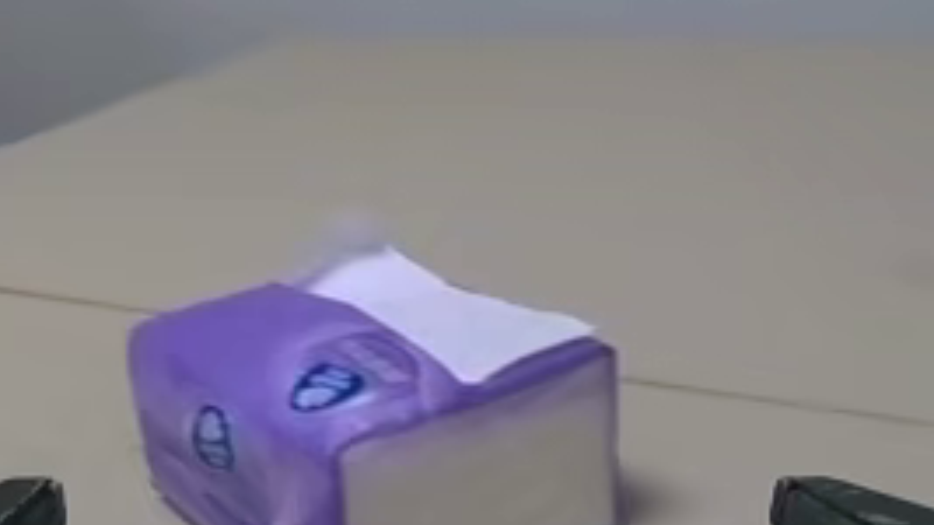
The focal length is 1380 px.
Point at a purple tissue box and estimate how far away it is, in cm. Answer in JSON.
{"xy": [383, 488], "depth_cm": 34.6}
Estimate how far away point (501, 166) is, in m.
0.774
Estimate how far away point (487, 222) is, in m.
0.680
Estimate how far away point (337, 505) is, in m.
0.341
